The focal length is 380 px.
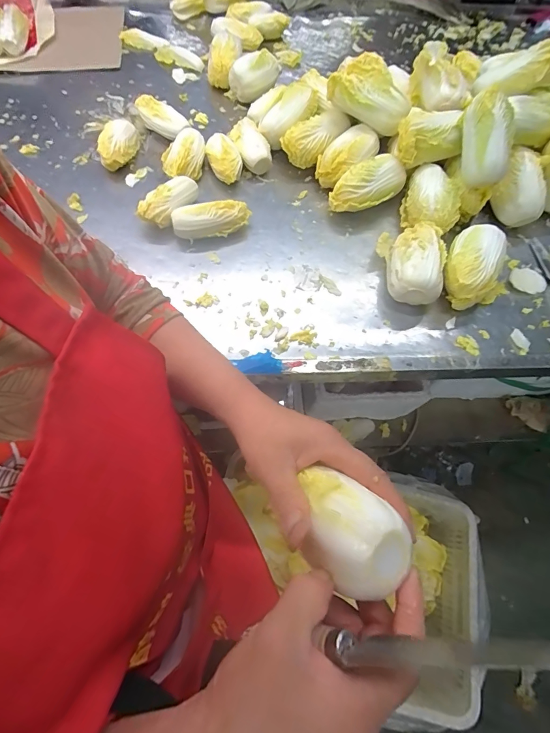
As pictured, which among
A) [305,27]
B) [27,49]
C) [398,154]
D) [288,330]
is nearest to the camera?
[288,330]

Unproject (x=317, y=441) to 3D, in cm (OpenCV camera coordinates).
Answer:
(2.9, 5.1, 27.6)

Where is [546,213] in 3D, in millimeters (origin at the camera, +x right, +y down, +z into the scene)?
(481, -279, 666)

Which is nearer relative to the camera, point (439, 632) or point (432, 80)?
point (432, 80)

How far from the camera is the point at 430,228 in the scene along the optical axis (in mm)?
572

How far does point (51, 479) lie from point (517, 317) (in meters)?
0.640

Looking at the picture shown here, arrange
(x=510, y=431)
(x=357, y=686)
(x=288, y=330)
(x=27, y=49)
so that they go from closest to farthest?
(x=357, y=686) < (x=288, y=330) < (x=27, y=49) < (x=510, y=431)

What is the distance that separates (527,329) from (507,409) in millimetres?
634

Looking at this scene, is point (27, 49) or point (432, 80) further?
point (27, 49)

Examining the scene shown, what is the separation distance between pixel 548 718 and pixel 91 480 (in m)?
1.472

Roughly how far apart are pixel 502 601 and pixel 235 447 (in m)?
0.901

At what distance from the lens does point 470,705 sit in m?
0.805

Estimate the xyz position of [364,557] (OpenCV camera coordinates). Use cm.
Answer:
(4.9, 10.5, 22.0)

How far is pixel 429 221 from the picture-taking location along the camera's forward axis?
0.586 meters

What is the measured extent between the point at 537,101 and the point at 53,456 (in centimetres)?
83.2

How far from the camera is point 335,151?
62.7cm

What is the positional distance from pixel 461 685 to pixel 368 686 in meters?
0.874

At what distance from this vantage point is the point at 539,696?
3.612 feet

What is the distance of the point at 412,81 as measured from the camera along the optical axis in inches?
27.31

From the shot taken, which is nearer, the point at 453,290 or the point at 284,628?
the point at 284,628

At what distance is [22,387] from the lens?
0.185 m

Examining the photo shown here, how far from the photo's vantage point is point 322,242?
627 mm

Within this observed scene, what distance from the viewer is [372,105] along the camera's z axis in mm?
624
